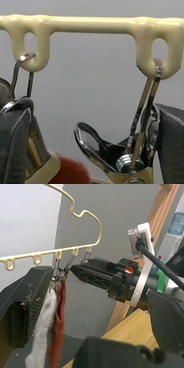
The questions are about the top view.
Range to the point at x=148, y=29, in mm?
89mm.
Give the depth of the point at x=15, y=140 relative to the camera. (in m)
Estimated at 0.080m.
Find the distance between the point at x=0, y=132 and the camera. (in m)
Its depth is about 0.079m.
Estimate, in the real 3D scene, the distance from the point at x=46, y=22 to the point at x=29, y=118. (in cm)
Close to 4.0cm.
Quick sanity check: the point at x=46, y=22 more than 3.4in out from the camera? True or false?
True.
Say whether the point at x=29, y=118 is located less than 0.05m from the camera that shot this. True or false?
False.
